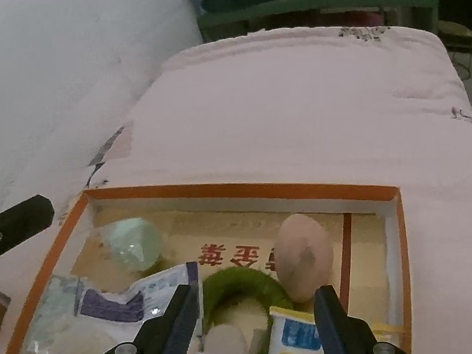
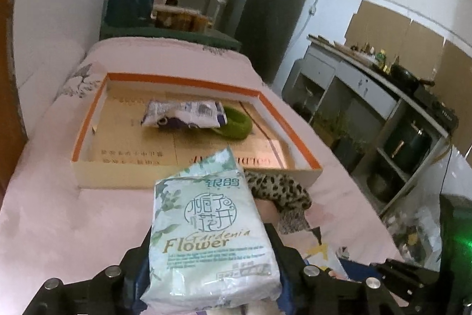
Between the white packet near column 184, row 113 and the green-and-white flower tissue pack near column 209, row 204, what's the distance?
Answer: It comes to 7 in.
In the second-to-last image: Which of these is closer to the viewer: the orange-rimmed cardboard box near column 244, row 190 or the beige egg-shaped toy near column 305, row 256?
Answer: The beige egg-shaped toy, it seems.
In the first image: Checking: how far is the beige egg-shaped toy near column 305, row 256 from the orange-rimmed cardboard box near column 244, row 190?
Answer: Just about 3 in.
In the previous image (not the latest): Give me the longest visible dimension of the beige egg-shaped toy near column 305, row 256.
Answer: Estimated 2 in.
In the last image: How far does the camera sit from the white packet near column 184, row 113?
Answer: Its depth is about 10 in.
